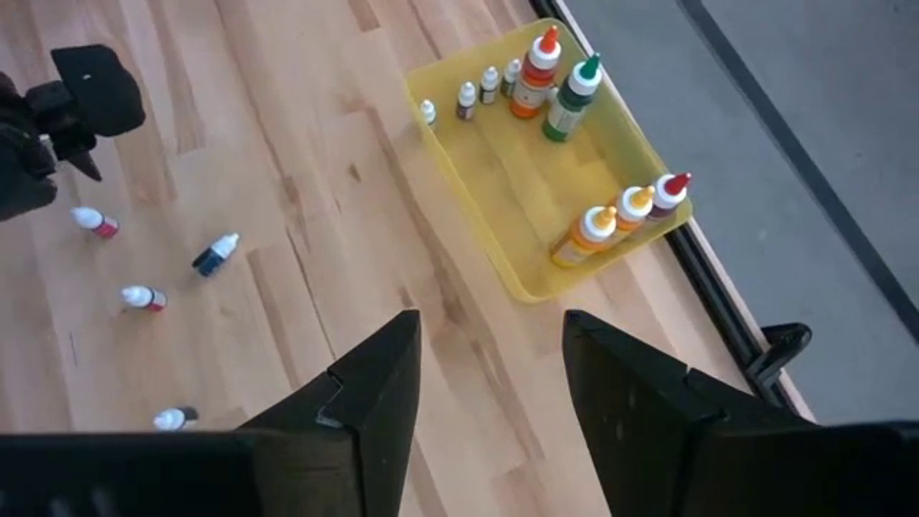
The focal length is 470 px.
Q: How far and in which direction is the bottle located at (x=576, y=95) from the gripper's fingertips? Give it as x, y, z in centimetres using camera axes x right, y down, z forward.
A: (10.4, -16.9, 33.4)
